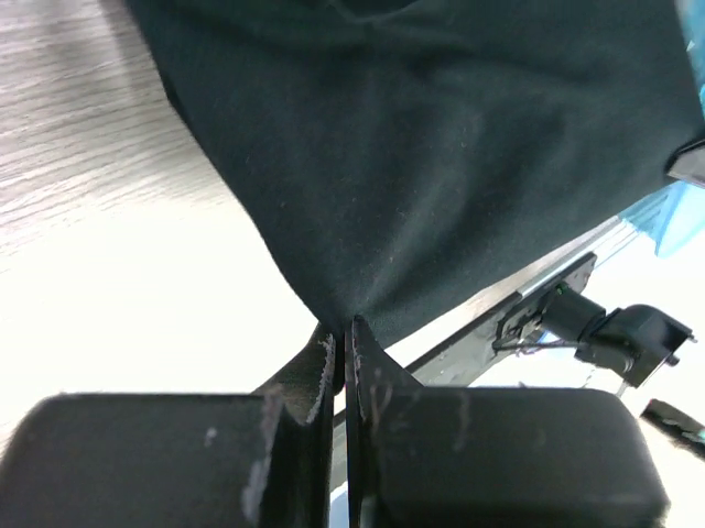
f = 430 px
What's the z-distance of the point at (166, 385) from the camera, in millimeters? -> 252 millimeters
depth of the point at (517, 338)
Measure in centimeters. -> 54.1 centimeters
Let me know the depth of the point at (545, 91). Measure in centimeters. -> 22.2 centimeters
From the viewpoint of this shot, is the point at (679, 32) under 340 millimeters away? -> Yes
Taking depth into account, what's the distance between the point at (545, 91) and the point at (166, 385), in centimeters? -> 26.5 centimeters
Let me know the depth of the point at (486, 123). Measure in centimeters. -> 21.8 centimeters
